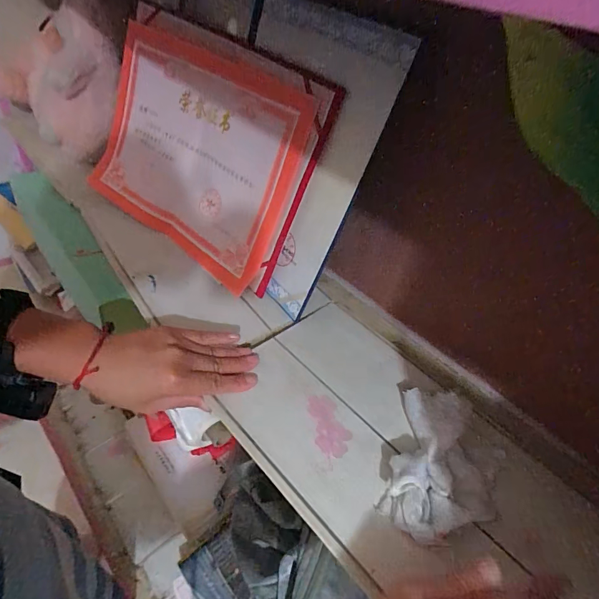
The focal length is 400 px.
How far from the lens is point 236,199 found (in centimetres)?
47.5

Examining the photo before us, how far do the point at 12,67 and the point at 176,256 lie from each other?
0.489m

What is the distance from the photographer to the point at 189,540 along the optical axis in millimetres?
541

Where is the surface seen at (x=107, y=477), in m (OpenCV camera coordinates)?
(-0.295, 0.273, 0.608)

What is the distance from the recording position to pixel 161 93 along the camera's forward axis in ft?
1.646

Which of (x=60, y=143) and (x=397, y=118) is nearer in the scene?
(x=397, y=118)

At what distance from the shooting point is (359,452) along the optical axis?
1.157 feet

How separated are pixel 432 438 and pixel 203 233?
1.158 feet

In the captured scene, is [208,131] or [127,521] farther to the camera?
[127,521]

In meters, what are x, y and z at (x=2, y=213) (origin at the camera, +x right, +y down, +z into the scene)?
(-0.579, -0.168, 0.771)

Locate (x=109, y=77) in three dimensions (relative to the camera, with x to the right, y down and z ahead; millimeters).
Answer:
(-265, -310, 552)

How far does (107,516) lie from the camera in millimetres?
570

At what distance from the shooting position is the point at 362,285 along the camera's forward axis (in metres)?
0.561

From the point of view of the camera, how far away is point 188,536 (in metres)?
0.543

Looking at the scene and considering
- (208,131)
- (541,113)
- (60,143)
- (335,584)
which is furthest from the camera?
(60,143)

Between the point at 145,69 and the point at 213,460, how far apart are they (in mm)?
537

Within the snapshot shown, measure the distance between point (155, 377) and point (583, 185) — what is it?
444 millimetres

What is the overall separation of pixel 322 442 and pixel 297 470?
3.6 cm

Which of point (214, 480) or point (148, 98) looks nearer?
point (148, 98)

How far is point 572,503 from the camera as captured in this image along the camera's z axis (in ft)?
1.154

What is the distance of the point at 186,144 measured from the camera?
0.504 meters

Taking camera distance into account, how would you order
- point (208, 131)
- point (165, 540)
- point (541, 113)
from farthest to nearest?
point (165, 540) > point (208, 131) > point (541, 113)

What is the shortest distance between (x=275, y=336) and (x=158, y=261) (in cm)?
20.0
